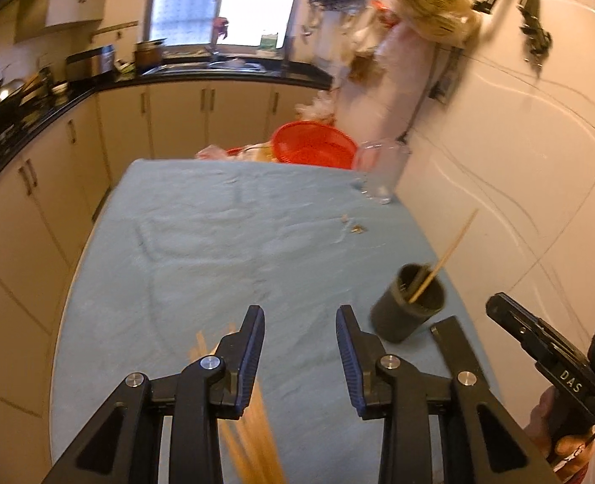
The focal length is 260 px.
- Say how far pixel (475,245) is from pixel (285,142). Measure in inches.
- Approx. 31.4 inches.
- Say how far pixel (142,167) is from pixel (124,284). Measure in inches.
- Approx. 13.6 inches.
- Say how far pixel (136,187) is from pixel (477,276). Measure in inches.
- Approx. 32.3 inches.
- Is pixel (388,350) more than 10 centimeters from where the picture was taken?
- Yes.
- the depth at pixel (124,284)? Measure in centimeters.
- Approx. 32.4 centimeters.
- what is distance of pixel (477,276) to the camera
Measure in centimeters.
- Approx. 51.4 centimeters.
